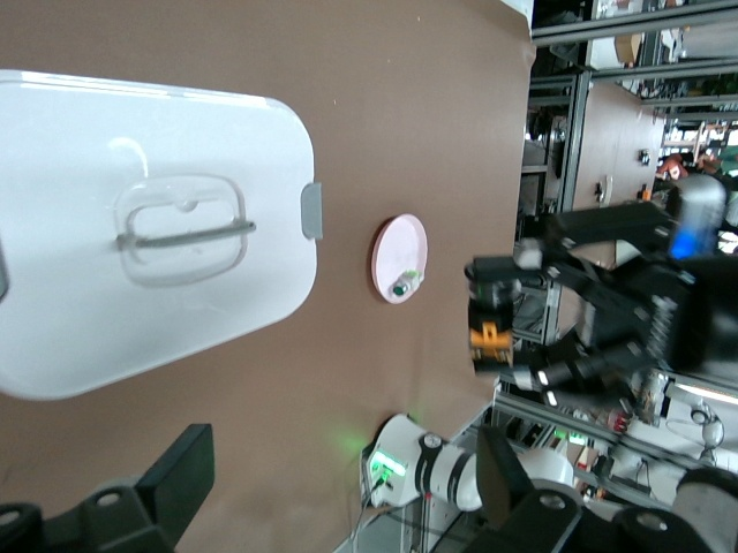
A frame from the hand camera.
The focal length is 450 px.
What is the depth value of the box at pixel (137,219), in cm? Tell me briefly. The depth is 36.3 cm.
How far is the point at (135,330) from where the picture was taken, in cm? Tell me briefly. 37.8 cm, roughly.
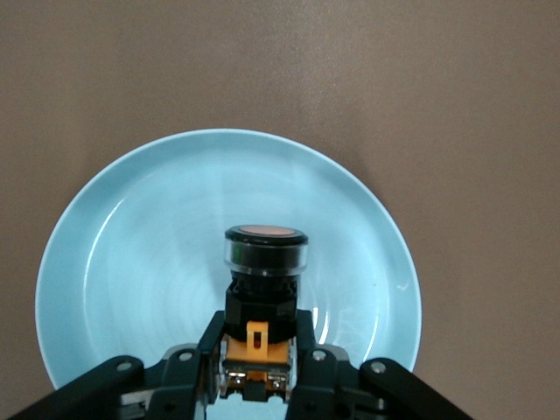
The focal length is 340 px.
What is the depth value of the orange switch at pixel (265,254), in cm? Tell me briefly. The depth is 12.8 cm.
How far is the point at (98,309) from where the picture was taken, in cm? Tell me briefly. 17.8 cm, roughly.
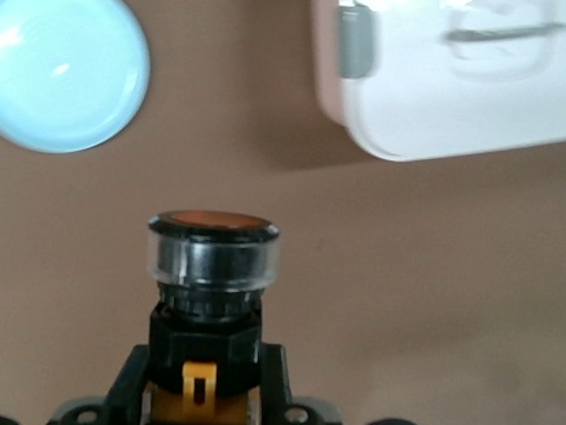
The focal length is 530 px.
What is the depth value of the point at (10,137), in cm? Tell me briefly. The depth is 54.5 cm.
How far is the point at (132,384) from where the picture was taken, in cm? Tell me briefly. 13.3 cm, roughly.
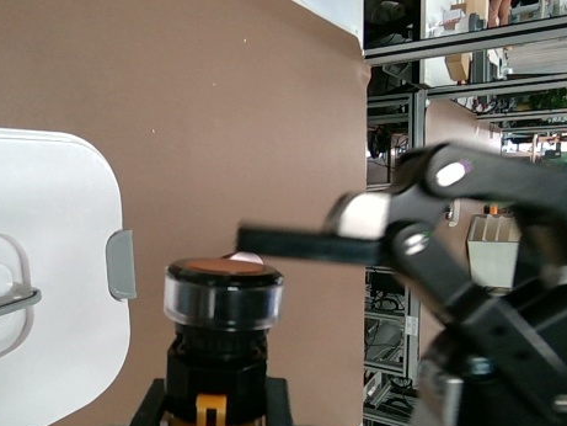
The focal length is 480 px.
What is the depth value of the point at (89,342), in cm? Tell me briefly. The depth is 39.5 cm.
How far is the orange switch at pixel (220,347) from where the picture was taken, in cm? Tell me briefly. 13.3 cm, roughly.
